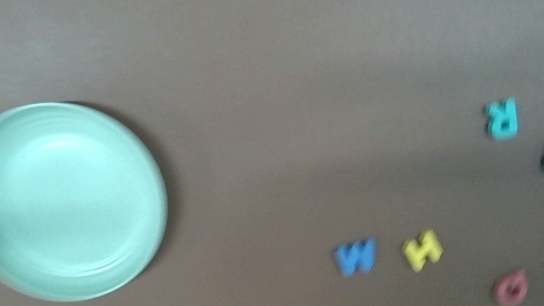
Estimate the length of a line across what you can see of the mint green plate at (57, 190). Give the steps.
Actual size: about 19.9 cm
Edges: (58, 103), (58, 300)
Size in pixels = 300 - 103 = 197 px
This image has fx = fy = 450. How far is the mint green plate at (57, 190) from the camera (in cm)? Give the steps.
Distance = focal length * actual size / size in pixels = 450 * 19.9 / 197 = 45.5 cm
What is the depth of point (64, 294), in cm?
45.9
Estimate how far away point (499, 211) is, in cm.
47.3
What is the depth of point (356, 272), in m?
0.49
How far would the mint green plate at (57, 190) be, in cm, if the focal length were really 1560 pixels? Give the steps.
Distance = focal length * actual size / size in pixels = 1560 * 19.9 / 197 = 157.6 cm
